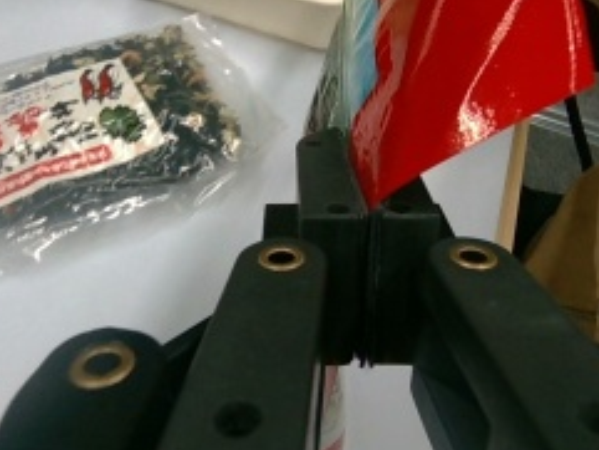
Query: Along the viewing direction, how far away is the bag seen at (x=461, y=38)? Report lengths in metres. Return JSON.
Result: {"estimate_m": 0.084}
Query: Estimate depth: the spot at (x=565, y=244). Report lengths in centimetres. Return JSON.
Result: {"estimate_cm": 36.3}
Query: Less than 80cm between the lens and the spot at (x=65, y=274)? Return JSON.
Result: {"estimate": true}
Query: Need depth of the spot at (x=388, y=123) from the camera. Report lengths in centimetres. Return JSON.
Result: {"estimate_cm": 9.2}
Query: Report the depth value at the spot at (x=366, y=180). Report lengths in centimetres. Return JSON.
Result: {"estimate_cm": 9.6}
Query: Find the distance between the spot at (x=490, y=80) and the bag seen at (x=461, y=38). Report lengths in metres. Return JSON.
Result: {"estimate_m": 0.008}
